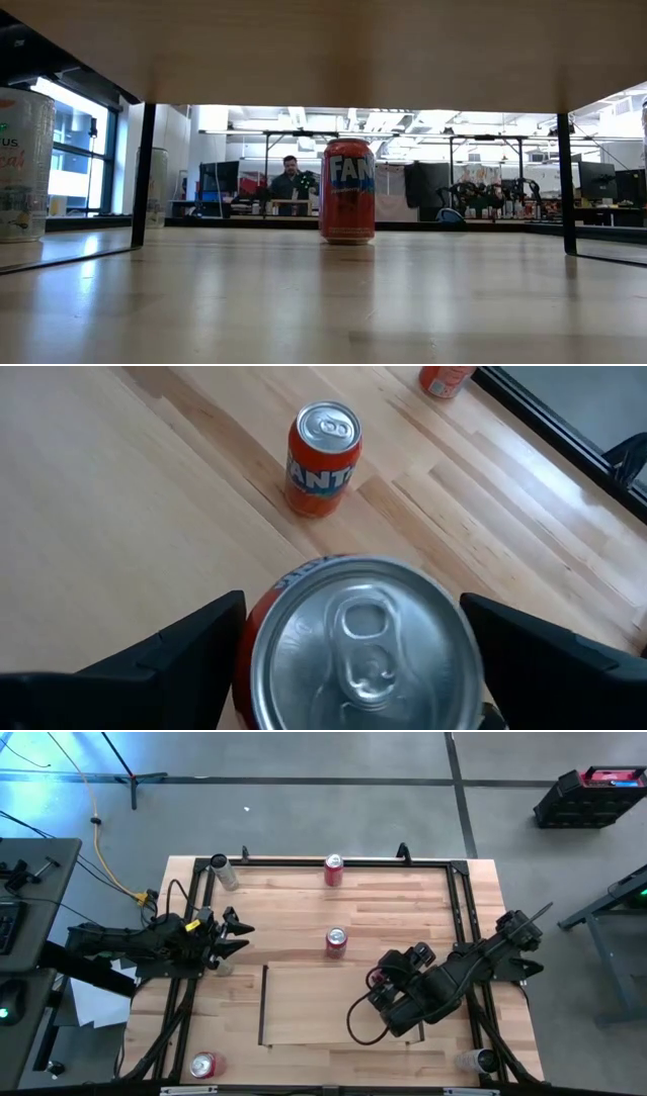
What side-to-side motion aligns the claw with the red can at pixel [353, 644]?
Answer:
left by 5 mm
